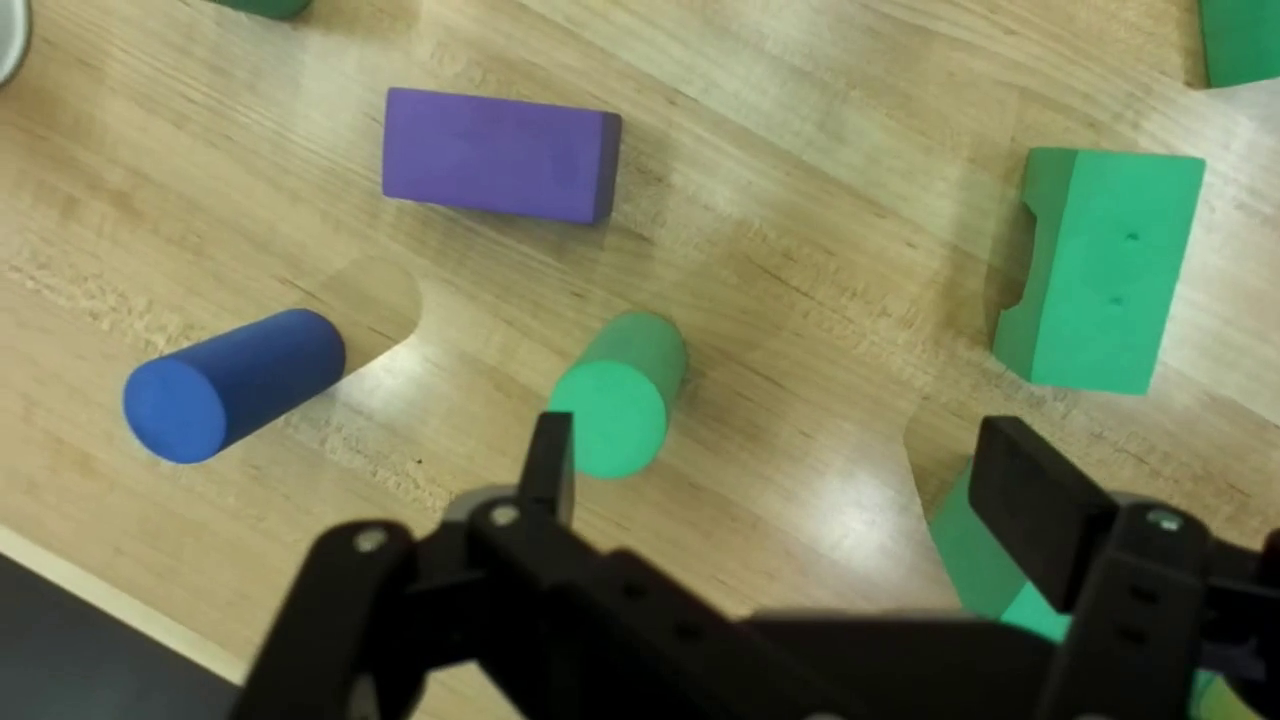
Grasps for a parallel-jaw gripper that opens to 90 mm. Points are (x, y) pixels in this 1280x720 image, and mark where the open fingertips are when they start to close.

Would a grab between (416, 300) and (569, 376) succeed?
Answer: No

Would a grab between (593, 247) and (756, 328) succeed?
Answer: No

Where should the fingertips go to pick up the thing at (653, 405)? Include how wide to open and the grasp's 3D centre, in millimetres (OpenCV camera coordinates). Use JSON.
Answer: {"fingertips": [[548, 343], [702, 423]], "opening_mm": 59, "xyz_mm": [-5, 8, 251]}

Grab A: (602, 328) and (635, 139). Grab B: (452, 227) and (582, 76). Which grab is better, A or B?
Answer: B

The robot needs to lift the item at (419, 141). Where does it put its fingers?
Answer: [[512, 234], [521, 69]]

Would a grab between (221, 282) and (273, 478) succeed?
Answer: Yes

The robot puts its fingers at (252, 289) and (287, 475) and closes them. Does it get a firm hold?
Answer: Yes

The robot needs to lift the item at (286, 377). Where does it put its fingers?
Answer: [[192, 313], [275, 453]]

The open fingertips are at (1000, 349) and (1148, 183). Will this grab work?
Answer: No

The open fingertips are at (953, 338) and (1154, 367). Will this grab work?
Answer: Yes

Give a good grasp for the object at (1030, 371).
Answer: [[966, 249], [1183, 281]]

